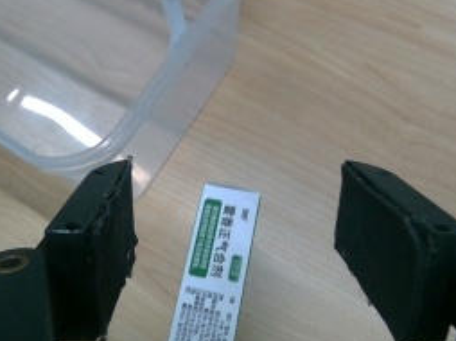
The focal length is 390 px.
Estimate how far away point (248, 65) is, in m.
0.317
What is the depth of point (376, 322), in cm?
24.6
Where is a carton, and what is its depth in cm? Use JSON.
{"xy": [214, 286], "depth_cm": 16.9}
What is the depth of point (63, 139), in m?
0.299
